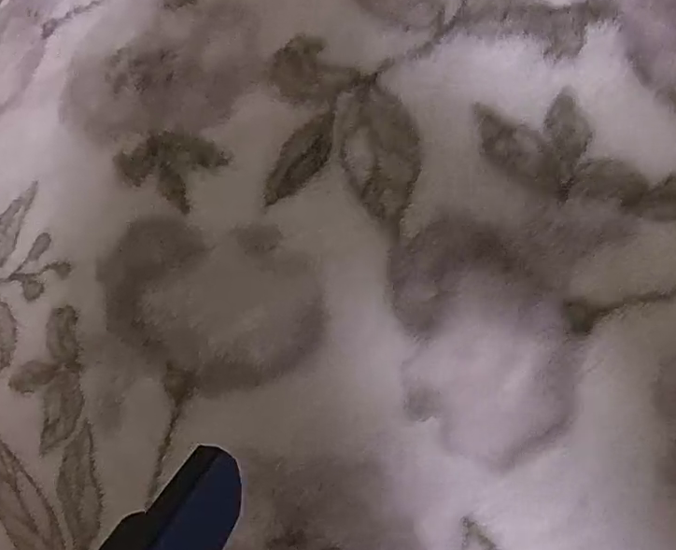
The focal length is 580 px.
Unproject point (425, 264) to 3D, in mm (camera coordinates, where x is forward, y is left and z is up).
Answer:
(140, -21, 3)

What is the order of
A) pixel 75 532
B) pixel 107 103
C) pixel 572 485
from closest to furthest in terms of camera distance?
1. pixel 572 485
2. pixel 75 532
3. pixel 107 103

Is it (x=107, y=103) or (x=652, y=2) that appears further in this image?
(x=107, y=103)

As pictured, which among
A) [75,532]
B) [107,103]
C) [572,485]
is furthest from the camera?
[107,103]

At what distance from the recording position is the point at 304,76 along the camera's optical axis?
0.518 feet

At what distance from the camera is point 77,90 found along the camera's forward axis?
0.178m

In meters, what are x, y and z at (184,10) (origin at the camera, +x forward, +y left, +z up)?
(0.174, 0.055, 0.087)

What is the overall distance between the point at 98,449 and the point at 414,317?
0.326ft

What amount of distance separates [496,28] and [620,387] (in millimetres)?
105

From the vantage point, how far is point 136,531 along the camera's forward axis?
0.281 feet

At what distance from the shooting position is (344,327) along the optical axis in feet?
0.465

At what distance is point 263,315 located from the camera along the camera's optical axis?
14.7cm

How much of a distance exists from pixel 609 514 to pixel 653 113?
10.7cm

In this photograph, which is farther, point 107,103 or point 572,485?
point 107,103

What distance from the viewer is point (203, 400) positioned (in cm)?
14.7

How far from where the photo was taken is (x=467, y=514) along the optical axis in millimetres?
127

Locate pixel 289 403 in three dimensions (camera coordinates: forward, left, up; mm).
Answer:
(142, 13, -32)

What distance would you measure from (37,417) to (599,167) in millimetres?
179

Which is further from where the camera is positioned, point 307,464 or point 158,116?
point 158,116

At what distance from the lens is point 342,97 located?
154 millimetres

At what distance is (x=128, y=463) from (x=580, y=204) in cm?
14.1

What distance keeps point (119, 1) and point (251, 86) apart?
76 mm

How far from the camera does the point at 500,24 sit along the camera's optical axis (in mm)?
148
